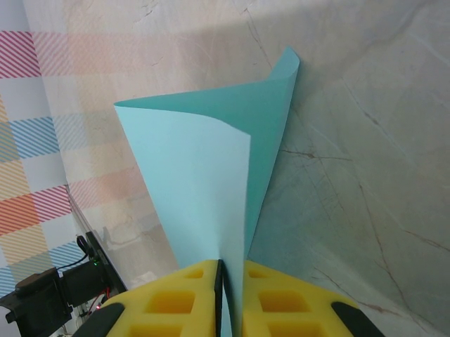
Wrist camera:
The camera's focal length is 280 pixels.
(1) how much do we shift the wrist sideways to center the fingers on the thin creased turquoise paper plane
I need it in meters.
Solution: 0.007 left
(2) How far does the hand need to go straight ahead to be even with the thin creased turquoise paper plane (meters)? Leave out the unit.
Solution: 0.014
(3) how about the thin creased turquoise paper plane, up or down from the gripper axis in the gripper cam?
Solution: up
